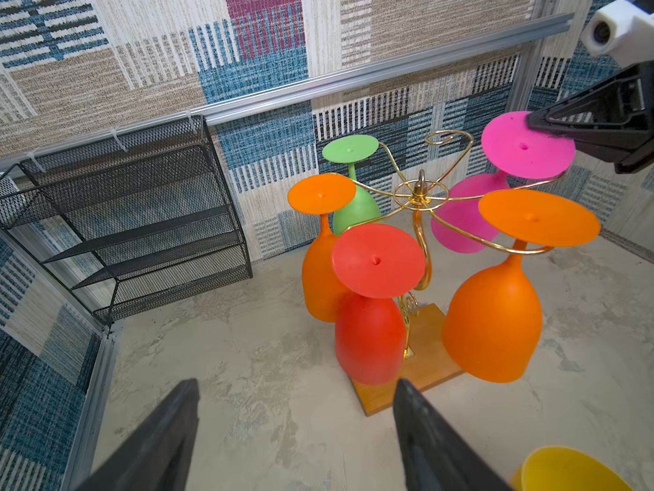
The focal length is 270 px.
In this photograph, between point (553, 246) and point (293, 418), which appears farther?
point (293, 418)

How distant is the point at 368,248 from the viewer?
24.7 cm

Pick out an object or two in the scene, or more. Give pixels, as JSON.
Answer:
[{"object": "red wine glass", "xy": [377, 261]}, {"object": "orange wine glass", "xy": [538, 217]}]

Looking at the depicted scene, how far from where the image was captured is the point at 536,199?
25.7 cm

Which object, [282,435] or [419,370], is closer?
[282,435]

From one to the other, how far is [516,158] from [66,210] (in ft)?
1.905

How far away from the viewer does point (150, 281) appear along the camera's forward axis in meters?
0.630

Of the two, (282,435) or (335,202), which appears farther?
(282,435)

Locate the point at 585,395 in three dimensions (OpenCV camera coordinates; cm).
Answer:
(38.0, 20.9, 47.0)

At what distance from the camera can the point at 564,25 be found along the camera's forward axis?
63.7 cm

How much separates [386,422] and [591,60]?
0.806 meters

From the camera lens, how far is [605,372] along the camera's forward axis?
1.620 ft

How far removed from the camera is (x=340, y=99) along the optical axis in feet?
2.035

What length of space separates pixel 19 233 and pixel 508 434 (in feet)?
2.944

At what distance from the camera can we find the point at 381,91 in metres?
0.651

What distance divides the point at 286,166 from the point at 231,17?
0.288 m

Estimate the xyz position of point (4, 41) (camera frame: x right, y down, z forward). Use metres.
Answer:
(-0.483, -0.286, 0.344)

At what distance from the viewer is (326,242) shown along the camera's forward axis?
1.109ft
